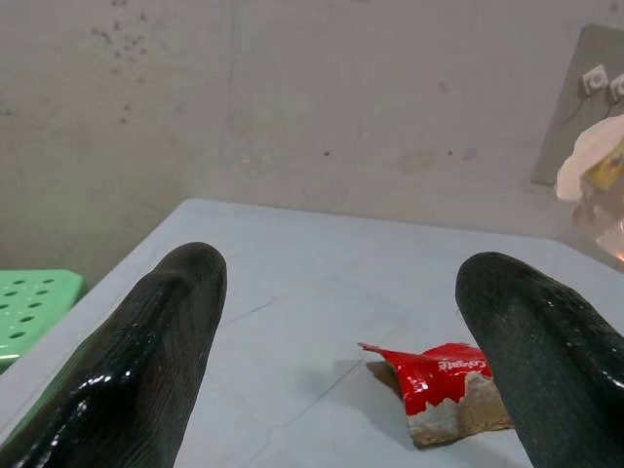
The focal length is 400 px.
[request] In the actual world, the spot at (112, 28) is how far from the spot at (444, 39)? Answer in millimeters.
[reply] 646
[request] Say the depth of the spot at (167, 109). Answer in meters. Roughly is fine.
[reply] 0.77
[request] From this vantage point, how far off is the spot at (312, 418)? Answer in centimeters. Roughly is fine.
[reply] 25
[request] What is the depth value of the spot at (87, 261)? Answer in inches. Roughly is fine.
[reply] 33
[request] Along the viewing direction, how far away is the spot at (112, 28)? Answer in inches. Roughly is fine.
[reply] 28
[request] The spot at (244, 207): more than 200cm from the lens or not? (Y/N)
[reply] N
